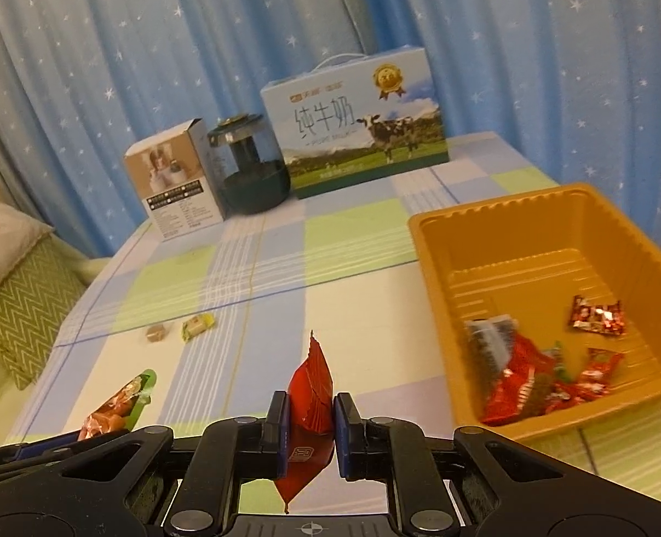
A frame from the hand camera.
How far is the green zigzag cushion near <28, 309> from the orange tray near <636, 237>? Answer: 57 inches
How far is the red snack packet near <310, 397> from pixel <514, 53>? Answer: 33 inches
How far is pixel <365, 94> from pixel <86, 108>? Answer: 38 inches
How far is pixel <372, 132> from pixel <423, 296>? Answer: 14 inches
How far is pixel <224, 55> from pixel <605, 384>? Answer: 38 inches
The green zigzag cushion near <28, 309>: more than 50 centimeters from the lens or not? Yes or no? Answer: yes
